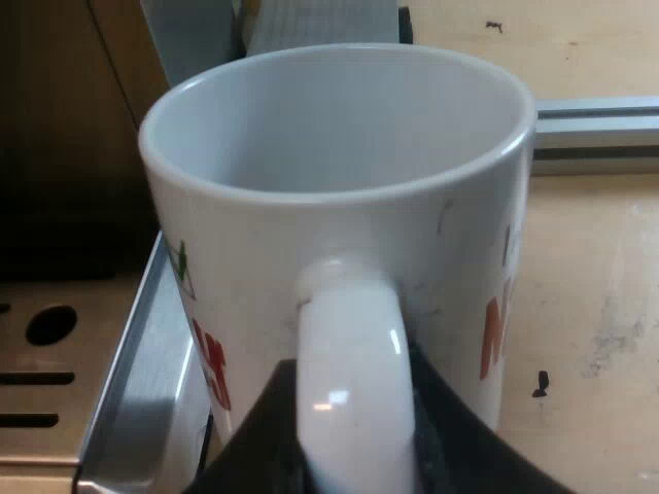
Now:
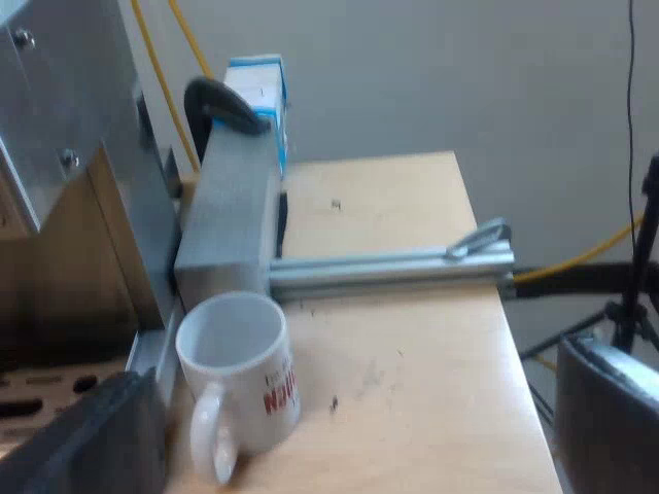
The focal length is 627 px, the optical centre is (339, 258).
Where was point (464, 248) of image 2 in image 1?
out of view
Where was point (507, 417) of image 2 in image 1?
out of view
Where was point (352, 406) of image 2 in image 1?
[581, 393]
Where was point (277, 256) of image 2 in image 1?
hidden
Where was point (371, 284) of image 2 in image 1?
[584, 155]
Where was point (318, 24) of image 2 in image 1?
out of view
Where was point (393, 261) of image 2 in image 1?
[633, 114]
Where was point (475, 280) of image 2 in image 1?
out of view
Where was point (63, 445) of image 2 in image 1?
on the gripper
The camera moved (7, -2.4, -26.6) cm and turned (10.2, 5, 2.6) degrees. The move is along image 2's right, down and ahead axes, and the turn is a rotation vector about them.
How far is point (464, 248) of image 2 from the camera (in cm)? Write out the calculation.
Match in image 1: out of view, so can't triangulate
Depth by eye ≈ 62.0 cm
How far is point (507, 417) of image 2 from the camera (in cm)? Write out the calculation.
Match in image 1: out of view, so can't triangulate
Depth by eye ≈ 50.2 cm
